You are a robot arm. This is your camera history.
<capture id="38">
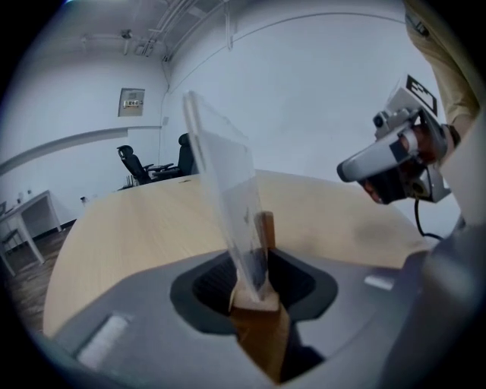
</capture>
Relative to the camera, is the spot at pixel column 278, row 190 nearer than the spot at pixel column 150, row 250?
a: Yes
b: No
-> b
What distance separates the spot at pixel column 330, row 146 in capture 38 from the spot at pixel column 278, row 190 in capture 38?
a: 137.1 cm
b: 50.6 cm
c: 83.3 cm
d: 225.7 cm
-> b
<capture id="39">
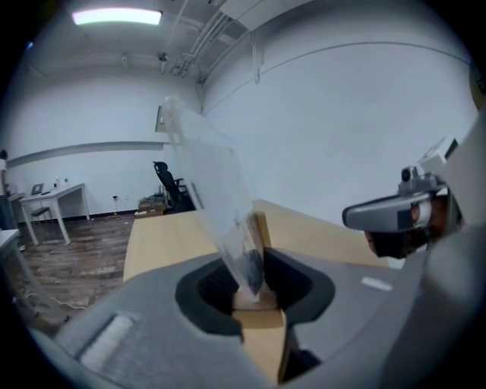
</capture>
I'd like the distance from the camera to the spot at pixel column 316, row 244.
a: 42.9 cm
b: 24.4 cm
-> a
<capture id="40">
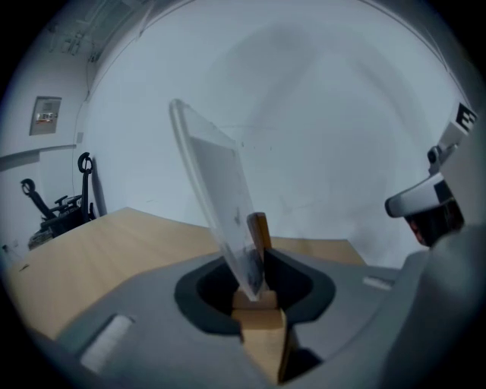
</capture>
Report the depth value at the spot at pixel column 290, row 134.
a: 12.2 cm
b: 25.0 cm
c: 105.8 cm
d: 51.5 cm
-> b
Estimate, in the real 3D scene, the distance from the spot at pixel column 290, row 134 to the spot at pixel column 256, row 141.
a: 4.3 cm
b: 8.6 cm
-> b
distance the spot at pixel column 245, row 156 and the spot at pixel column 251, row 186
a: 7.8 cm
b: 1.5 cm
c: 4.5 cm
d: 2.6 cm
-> a
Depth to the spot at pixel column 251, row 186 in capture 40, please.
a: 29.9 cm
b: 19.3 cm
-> a
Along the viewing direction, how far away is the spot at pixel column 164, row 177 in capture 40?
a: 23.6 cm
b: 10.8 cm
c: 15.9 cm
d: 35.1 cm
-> d
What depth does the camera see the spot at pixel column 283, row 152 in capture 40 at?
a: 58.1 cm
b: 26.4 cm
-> b
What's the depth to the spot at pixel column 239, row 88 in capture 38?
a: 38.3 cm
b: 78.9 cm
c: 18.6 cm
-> b
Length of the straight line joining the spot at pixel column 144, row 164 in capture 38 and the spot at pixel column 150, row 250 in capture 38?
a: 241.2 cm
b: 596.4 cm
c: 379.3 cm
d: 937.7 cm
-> a
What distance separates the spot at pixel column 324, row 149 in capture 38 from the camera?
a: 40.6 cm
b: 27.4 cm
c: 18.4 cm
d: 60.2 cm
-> d
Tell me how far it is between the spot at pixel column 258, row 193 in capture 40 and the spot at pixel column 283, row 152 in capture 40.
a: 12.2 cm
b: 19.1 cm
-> a
